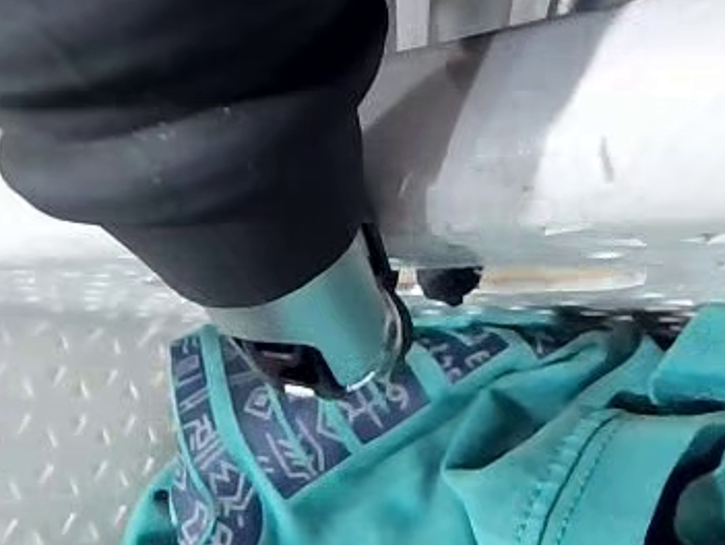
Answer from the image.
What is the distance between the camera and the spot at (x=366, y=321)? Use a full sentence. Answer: The range from the camera to the spot at (x=366, y=321) is 85 mm.
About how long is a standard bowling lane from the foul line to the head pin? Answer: About 60 feet (18 metres)
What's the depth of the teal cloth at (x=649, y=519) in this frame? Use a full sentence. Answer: The teal cloth at (x=649, y=519) lies at roughly 108 mm from the camera.
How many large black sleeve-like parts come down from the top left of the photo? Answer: There is one.
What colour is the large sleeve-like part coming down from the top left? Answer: Black
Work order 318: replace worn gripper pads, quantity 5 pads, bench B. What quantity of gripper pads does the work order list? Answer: The work order lists 5 pads.
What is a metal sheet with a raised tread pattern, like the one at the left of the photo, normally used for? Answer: Non-slip flooring
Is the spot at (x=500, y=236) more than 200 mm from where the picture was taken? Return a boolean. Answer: false
